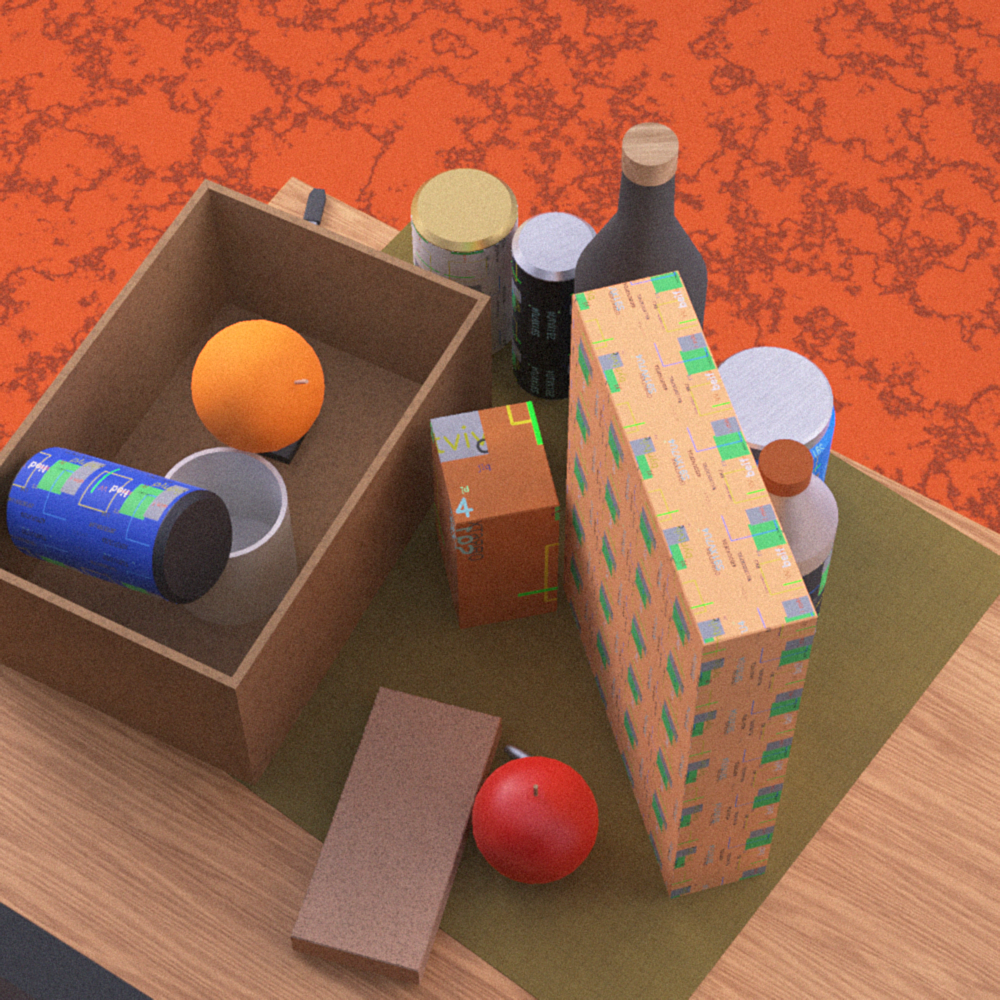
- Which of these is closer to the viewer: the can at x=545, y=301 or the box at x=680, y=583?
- The box.
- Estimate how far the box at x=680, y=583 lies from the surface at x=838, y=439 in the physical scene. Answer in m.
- 1.5 meters.
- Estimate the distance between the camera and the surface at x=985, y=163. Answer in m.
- 2.9 meters.
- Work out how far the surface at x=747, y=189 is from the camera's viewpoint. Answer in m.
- 2.9 meters.
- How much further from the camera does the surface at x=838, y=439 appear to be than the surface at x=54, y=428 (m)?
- 1.2 meters.
